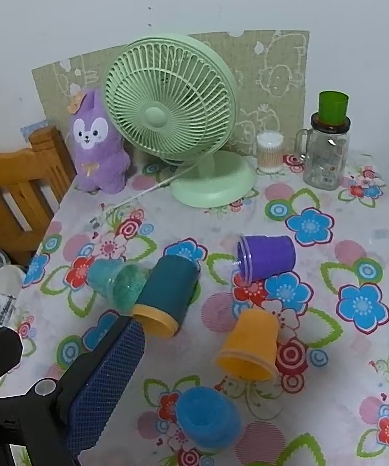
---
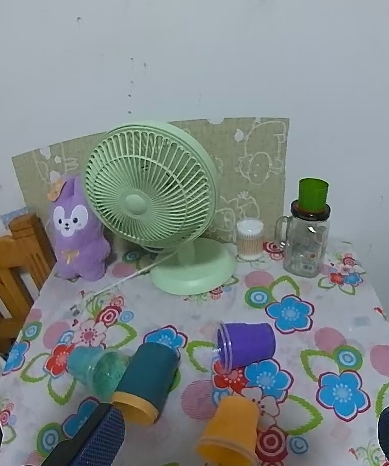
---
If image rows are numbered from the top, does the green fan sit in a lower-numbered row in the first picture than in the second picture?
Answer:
yes
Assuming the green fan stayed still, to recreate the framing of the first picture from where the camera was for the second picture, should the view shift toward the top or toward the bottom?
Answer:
toward the bottom
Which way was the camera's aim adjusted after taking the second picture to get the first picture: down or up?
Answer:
down
